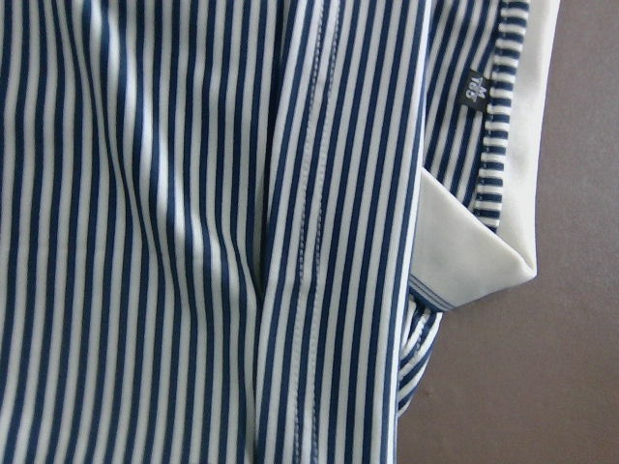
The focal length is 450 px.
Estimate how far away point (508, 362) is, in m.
0.196
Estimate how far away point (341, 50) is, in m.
0.169
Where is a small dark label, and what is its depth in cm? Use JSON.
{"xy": [474, 94], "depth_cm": 18.2}
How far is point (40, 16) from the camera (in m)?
0.154
